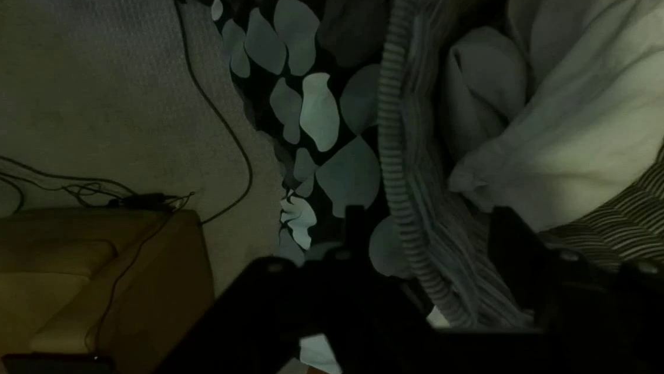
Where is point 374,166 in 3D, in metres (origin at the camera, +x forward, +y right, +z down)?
(0.447, 0.044, -0.022)

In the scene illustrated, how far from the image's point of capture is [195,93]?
4.066 ft

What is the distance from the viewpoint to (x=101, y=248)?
1099 millimetres

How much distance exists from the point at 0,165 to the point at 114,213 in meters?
0.44

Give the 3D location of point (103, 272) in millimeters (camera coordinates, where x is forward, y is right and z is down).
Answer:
(1040, -539, 202)

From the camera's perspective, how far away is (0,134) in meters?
1.36

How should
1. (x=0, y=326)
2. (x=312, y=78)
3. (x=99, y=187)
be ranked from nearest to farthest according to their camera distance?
(x=312, y=78) → (x=0, y=326) → (x=99, y=187)

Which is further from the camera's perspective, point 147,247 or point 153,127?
point 153,127

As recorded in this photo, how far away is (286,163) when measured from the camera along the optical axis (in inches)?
23.91

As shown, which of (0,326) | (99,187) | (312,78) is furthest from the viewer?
(99,187)

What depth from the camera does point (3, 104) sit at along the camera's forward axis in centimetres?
132.3

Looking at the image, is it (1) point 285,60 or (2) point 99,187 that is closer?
(1) point 285,60

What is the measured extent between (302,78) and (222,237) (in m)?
1.03

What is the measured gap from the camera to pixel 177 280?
1.22m

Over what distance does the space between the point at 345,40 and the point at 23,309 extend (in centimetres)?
108.7

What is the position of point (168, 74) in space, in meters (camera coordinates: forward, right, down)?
(1.227, -0.457, -0.315)

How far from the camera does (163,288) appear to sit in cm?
113.9

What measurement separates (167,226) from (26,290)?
35.2 cm

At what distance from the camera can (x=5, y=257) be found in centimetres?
109.0

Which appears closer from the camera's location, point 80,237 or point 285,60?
point 285,60

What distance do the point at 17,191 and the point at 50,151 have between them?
0.688ft

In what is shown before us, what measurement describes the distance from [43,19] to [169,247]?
0.71m

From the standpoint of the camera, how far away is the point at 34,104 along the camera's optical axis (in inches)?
51.50
